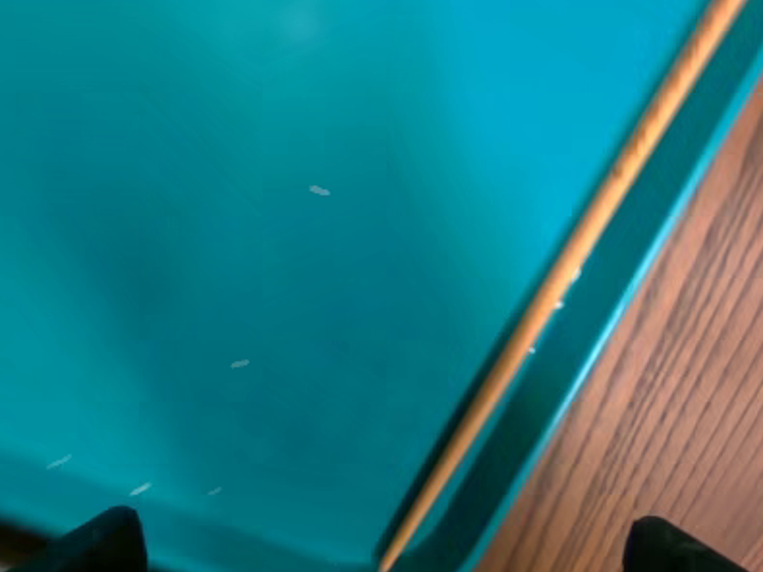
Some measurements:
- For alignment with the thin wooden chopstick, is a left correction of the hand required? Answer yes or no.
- No
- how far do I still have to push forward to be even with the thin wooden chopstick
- Still 14.9cm.
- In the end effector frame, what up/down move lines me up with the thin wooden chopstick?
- Moving 7.5cm up aligns it.
